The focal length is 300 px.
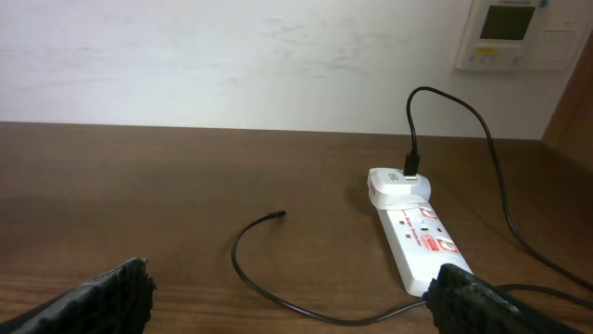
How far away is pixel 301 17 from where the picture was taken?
0.52 metres

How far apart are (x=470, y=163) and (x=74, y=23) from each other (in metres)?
0.74

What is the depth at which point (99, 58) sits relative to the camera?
548 mm

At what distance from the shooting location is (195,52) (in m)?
0.55

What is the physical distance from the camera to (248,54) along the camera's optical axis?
21.64 inches

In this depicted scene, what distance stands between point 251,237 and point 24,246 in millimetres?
244

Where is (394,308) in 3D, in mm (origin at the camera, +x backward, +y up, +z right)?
(-278, -132, 93)

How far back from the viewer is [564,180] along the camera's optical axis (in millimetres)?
498

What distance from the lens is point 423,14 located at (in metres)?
0.52

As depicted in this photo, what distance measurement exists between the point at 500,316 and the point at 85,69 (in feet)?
2.27

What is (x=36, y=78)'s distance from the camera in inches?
22.15

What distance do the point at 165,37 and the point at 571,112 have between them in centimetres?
78.2

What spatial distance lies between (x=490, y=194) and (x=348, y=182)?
0.701 feet

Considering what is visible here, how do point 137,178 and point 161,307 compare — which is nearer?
point 161,307

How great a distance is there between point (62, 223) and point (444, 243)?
0.44 meters

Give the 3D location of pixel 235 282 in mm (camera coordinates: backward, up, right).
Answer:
(-294, -114, -57)

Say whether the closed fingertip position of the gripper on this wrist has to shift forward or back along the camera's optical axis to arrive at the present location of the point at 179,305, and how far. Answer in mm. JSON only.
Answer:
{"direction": "forward", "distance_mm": 175}

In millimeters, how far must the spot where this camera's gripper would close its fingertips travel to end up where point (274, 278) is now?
221

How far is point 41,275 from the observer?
0.955 feet

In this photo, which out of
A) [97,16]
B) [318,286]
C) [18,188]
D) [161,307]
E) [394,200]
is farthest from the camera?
[97,16]

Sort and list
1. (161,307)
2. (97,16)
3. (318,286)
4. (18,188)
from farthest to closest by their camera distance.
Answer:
(97,16) → (18,188) → (318,286) → (161,307)

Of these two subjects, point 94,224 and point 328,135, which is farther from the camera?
point 328,135

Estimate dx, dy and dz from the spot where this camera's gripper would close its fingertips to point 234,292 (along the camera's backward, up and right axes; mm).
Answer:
(-190, -85, -56)

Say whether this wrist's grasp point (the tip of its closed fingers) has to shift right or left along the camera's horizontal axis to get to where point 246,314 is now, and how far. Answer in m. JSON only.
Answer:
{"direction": "left", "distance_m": 0.042}

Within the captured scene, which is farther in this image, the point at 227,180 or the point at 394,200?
the point at 227,180

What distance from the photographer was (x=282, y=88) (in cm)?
58.3

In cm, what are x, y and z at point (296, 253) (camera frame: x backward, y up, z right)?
(-33.1, -9.6, 0.3)
